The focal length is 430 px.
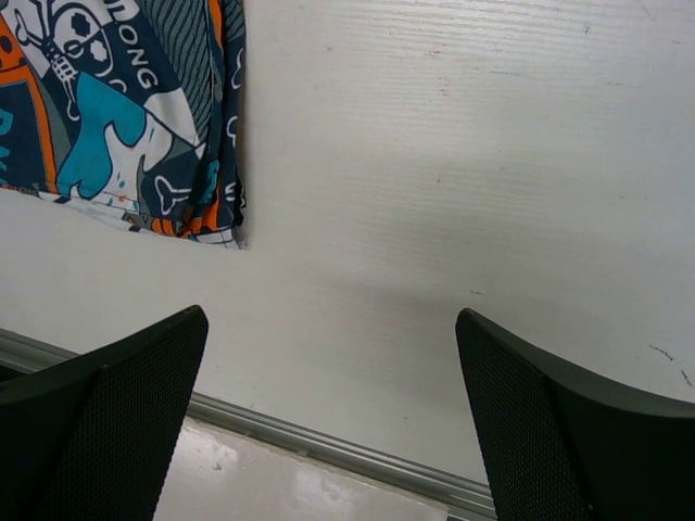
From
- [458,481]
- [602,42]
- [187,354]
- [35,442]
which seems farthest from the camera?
[458,481]

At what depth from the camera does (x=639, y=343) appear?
25.7 centimetres

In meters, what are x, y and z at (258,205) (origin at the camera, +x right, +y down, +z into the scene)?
(-0.065, -0.045, 0.310)

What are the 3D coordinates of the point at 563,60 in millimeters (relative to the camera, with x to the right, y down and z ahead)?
(113, -109, 222)

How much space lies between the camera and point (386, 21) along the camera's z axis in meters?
0.243

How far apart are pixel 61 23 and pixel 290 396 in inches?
12.90

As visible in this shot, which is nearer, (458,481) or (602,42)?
(602,42)

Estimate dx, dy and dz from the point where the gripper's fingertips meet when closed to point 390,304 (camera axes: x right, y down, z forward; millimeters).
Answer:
(36, 10, 153)

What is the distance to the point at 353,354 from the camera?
12.87 inches

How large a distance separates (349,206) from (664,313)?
201 mm

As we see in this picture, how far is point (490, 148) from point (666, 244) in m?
0.111

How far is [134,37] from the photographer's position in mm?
282

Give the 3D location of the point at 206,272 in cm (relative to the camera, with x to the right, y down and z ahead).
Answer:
(-11.5, 0.5, 34.6)

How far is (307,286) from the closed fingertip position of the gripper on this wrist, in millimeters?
172

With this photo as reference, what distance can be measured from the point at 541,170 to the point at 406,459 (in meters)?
0.245

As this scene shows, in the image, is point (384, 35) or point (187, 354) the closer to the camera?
point (187, 354)

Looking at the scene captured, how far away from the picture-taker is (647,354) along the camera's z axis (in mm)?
258

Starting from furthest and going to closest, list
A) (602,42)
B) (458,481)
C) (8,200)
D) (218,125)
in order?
(8,200) > (458,481) > (218,125) > (602,42)

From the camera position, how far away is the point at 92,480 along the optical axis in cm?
8.4

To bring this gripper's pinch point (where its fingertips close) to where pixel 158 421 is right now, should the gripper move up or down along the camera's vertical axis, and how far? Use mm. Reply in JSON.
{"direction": "down", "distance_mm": 25}

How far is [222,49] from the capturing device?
0.269m

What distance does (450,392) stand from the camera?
0.311 m

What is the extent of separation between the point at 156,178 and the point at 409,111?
0.182 m

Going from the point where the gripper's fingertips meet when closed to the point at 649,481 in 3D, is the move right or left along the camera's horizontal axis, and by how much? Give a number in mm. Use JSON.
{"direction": "right", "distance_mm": 47}

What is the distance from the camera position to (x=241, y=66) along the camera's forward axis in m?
0.278

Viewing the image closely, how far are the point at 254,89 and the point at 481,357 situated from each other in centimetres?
23.7
